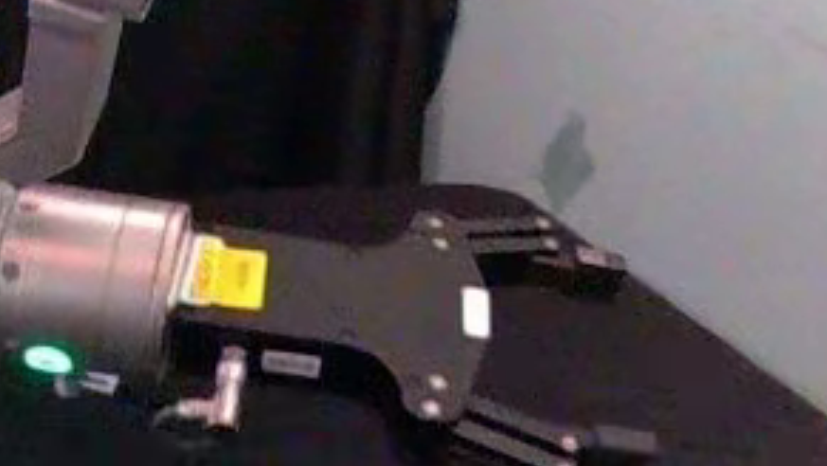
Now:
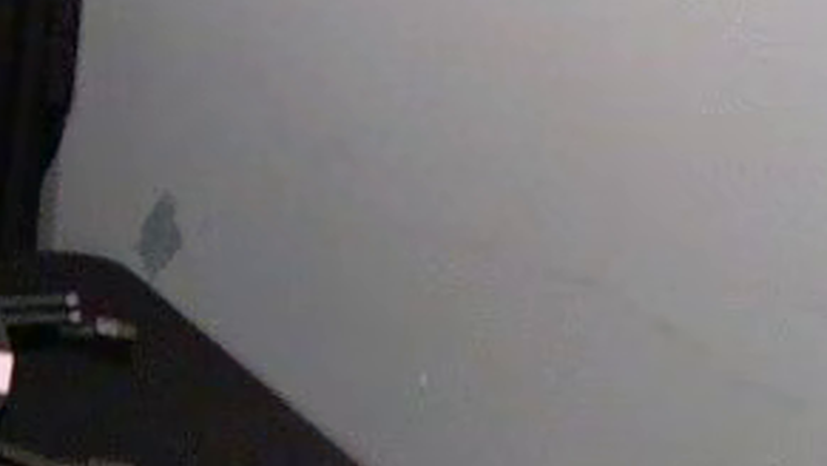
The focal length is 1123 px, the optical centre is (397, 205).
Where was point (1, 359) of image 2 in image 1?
[475, 296]
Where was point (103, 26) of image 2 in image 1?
out of view
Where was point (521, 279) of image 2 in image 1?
out of view
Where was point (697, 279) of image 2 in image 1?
out of view
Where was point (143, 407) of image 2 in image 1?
[578, 356]
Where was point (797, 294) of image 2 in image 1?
out of view
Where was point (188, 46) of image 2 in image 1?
out of view
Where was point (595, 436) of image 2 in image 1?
out of view
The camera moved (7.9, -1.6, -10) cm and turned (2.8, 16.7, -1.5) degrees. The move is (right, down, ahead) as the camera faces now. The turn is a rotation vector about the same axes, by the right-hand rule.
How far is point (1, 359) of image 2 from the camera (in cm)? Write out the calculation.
In image 1: (475, 296)
Lens distortion: small
With the camera's turn undone = (475, 296) rotated by (-2.8, -16.7, 1.5) degrees = (140, 352)
Shift in x = 140 − 1 = 139 px
Pixels from centre = 140 − 397 = -257 px
Depth = (focal length × move right − pixels from centre × move ahead) / shift = (1123 × 7.9 − (-257) × (-10)) / 139 = (8871.7 − 2570) / 139 = 6301.7 / 139 = 45.3 cm
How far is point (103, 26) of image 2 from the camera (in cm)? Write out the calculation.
In image 1: out of view, so can't triangulate
Depth by eye ≈ 99.4 cm
